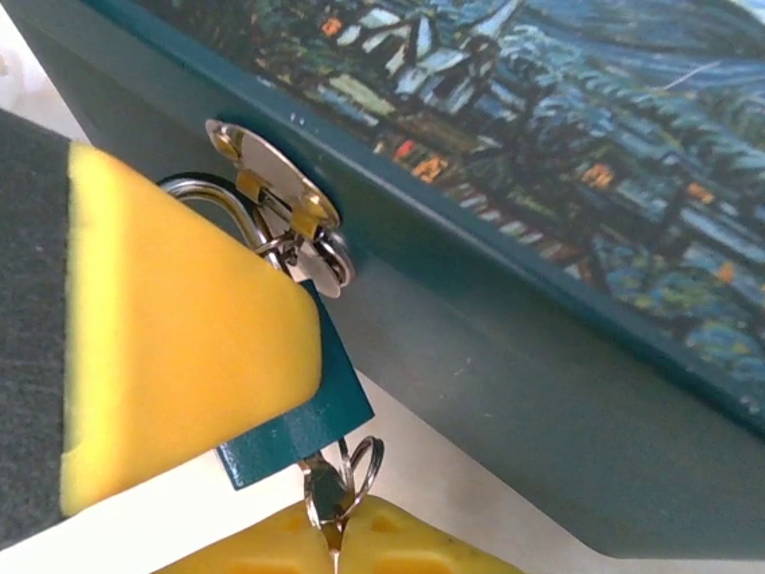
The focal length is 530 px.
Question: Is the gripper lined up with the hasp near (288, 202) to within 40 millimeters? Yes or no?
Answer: No.

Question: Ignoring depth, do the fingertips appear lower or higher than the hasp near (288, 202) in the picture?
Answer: The fingertips are lower in the picture.

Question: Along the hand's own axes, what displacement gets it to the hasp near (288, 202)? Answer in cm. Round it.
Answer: You'd move 1 centimeter left, 6 centimeters up and 1 centimeter forward.

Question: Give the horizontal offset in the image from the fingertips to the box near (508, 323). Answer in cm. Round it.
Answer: Estimate: 2 centimeters right.

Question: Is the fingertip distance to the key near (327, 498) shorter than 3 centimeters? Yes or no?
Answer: Yes.

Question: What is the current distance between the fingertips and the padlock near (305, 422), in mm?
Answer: Looks like 29 millimeters.

